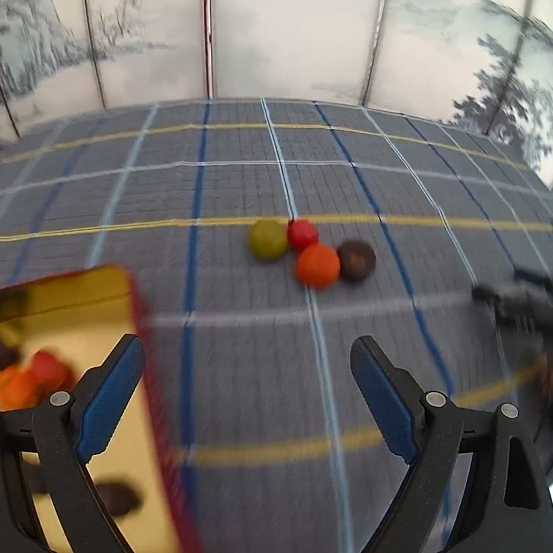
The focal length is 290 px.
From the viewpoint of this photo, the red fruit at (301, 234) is 10.4 inches away.
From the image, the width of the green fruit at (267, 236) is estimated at 1.3 inches.
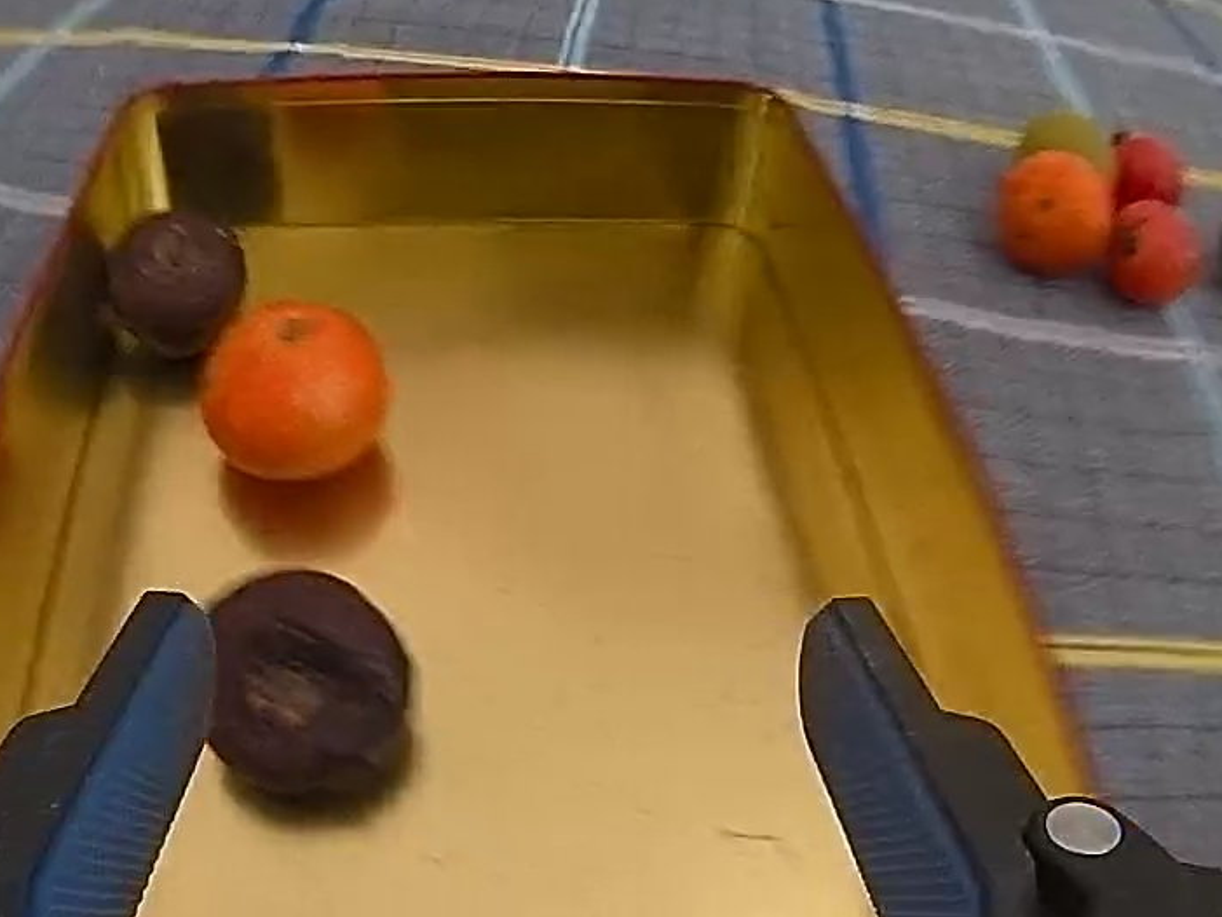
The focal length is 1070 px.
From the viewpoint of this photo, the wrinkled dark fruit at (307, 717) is 6.7 inches away.
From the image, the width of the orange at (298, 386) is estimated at 1.6 inches.
